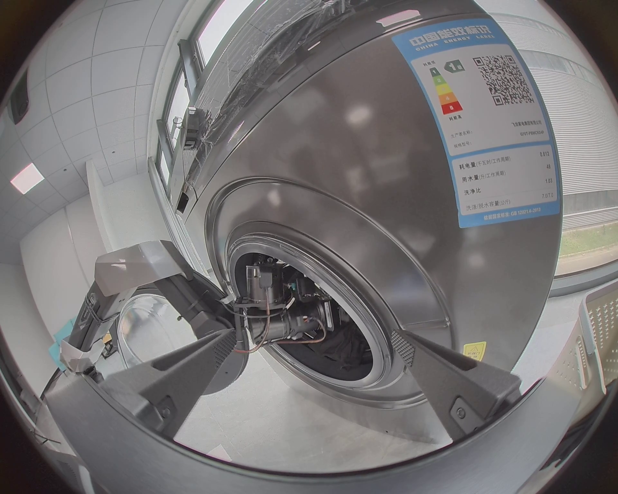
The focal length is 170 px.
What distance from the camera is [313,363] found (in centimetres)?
32.1

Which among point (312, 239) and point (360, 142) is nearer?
point (360, 142)

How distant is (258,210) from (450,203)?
0.165 m

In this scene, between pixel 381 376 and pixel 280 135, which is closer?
pixel 280 135

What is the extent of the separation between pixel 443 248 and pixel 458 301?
0.042 m

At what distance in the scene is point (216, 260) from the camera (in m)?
0.334

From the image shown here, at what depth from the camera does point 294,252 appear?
165 millimetres

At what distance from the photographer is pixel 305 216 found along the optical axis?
13.8 centimetres

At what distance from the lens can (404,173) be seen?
0.256ft

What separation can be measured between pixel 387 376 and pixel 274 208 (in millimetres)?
244

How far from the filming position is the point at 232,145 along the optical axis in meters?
0.140

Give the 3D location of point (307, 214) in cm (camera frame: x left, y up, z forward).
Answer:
(0.1, 2.6, 13.6)

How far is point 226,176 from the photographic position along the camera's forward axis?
17.0 centimetres

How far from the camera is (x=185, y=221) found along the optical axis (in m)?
0.357

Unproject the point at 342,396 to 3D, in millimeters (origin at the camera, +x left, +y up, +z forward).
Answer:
(-70, -316, 274)

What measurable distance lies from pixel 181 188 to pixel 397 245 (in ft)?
1.140

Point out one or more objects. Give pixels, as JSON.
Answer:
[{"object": "small yellow sticker", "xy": [474, 351]}, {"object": "blue-edged label", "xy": [495, 122]}]

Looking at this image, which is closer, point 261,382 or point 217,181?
point 217,181
